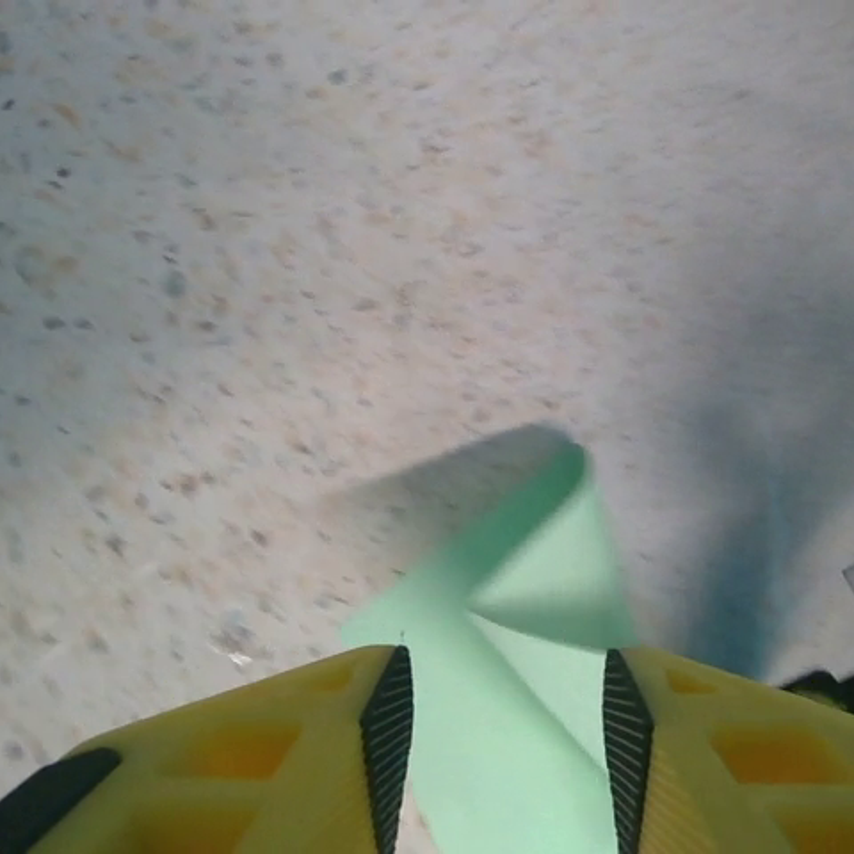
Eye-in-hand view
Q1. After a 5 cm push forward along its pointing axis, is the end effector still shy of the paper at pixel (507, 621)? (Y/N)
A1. Y.

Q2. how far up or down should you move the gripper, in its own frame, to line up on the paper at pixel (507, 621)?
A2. Down 6.8 cm.

